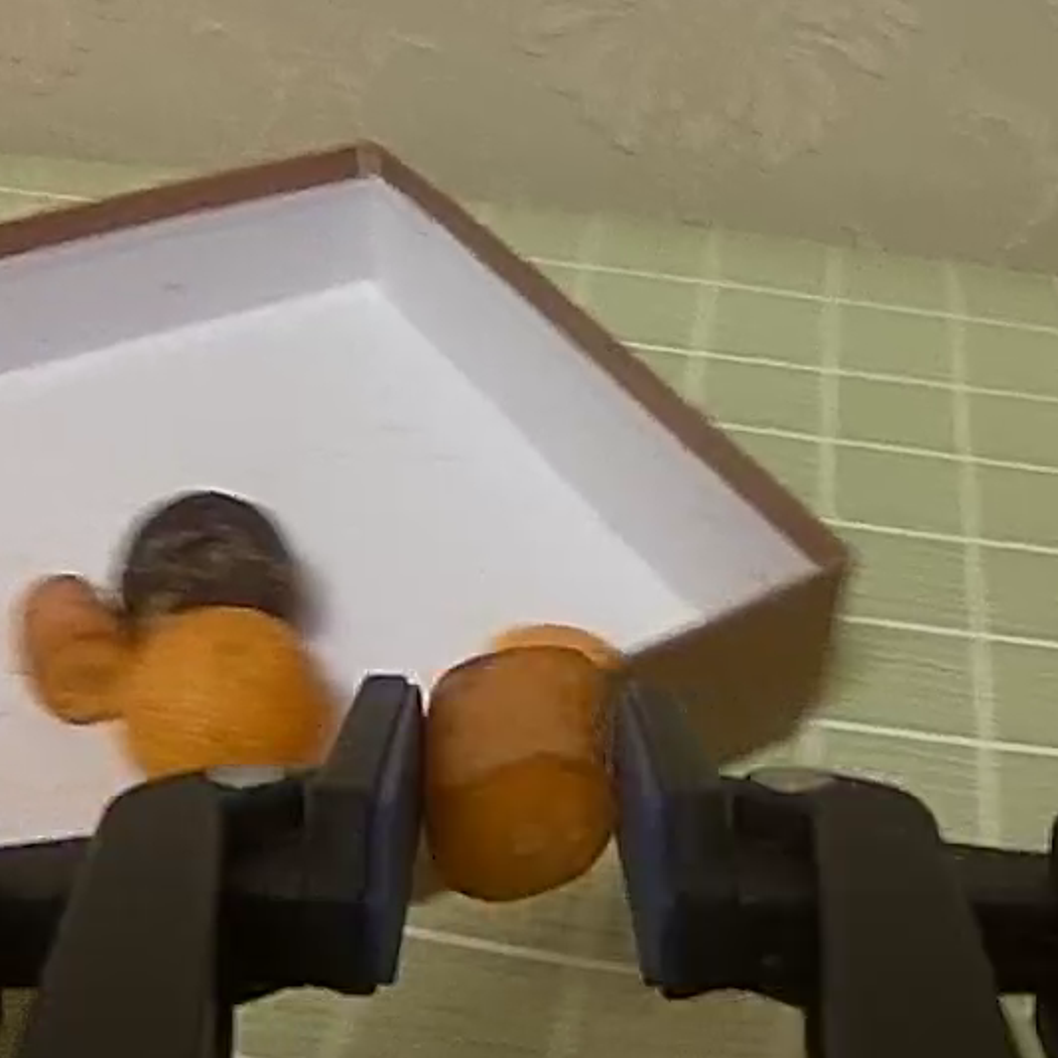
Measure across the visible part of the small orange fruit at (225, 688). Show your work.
Actual span ~ 3.6 cm
Edge pixels: (126, 697), (320, 680)
Span in the image = sqrt((320 - 126)**2 + (697 - 680)**2) = 195 px
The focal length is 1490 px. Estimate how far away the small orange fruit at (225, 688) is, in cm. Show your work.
Depth = focal length * actual span / span in the image = 1490 * 3.6 / 195 = 27.5 cm
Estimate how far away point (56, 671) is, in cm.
28.0
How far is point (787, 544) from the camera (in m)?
0.291
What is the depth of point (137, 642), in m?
0.288
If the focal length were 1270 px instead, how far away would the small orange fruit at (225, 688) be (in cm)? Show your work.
Depth = focal length * actual span / span in the image = 1270 * 3.6 / 195 = 23.4 cm
